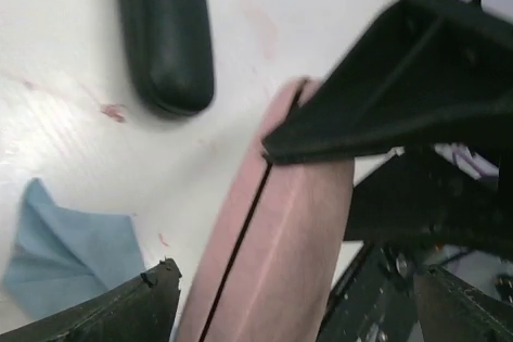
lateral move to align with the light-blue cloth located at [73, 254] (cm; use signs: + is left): +13.4
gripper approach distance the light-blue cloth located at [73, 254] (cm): 6.0
